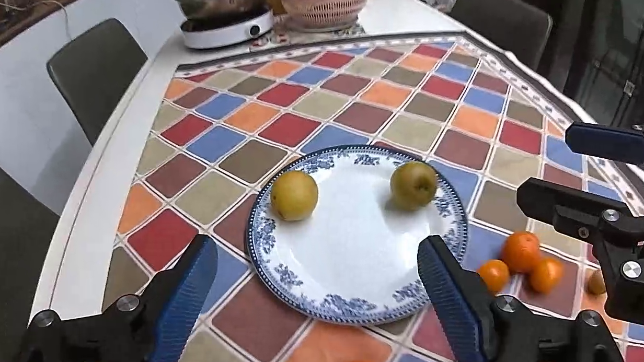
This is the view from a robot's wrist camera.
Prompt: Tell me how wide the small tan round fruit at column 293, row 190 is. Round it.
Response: 4 cm

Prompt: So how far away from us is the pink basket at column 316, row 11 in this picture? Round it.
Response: 70 cm

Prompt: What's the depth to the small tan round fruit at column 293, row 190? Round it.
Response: 30 cm

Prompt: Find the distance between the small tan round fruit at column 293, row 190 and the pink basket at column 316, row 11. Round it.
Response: 54 cm

